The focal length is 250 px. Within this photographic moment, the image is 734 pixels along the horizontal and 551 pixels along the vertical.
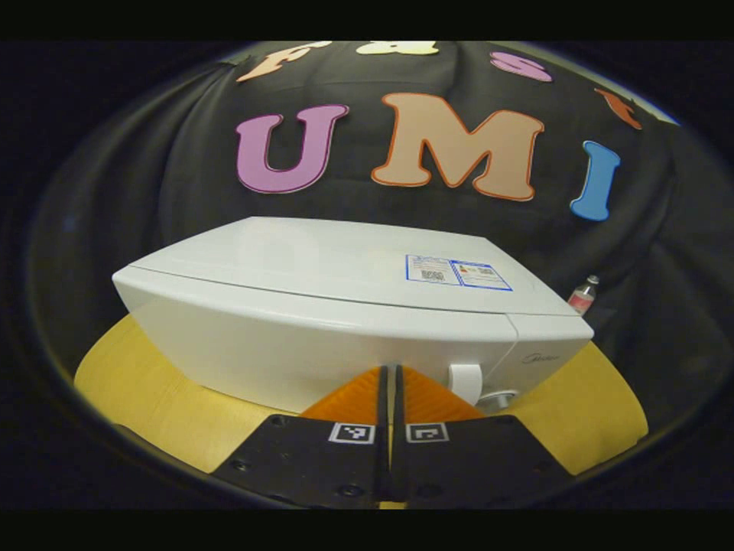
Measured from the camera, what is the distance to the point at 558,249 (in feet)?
1.552

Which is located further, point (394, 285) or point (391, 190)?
point (391, 190)

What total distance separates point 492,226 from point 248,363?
526 millimetres

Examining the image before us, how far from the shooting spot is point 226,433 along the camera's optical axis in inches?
8.01

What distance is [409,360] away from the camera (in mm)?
133

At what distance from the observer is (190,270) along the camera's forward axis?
0.514ft

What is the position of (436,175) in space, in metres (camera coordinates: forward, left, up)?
(0.447, -0.138, 0.233)

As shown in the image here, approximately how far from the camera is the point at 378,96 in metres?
0.383

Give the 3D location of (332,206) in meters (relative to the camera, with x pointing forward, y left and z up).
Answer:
(0.519, 0.078, 0.173)

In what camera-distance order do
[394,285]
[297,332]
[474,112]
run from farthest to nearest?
[474,112] → [394,285] → [297,332]

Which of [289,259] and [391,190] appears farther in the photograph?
[391,190]

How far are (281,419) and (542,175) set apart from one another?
2.037 ft

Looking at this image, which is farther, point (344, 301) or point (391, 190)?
point (391, 190)

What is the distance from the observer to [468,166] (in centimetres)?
42.0

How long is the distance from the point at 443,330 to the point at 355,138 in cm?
48.0

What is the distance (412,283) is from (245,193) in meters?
0.566

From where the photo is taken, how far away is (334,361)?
0.140 meters

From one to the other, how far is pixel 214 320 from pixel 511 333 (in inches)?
7.15

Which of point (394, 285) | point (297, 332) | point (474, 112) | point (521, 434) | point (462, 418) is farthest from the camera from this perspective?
point (474, 112)

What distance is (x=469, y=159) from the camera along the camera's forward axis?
0.412m

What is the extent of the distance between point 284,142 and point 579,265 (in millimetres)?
821

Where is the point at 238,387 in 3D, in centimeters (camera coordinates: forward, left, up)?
(19.4, 13.0, -12.3)

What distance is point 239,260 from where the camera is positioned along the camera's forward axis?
0.599 feet
